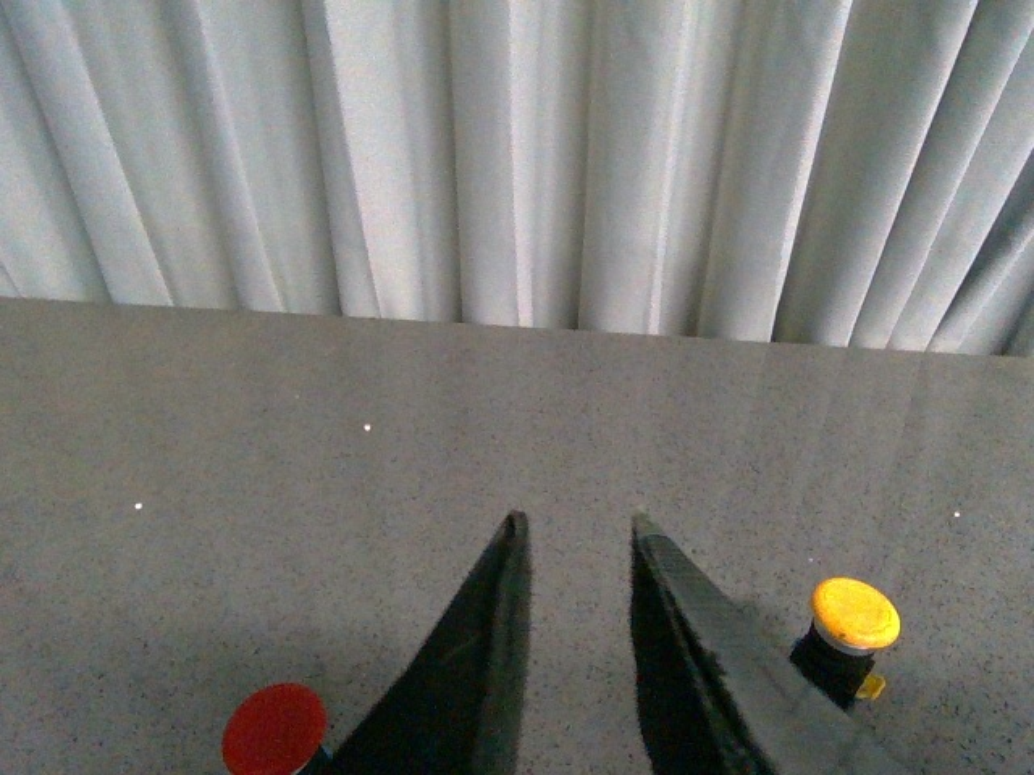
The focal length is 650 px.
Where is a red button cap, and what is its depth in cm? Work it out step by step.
Pixel: (272, 730)
Edge pixels: (225, 728), (327, 728)
Size in pixels = 327 - 225 = 102 px
Actual size ~ 3.6 cm
Distance = focal length * actual size / size in pixels = 650 * 3.6 / 102 = 22.9 cm
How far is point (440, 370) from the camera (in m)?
0.631
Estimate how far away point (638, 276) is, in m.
0.661
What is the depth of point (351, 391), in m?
0.591
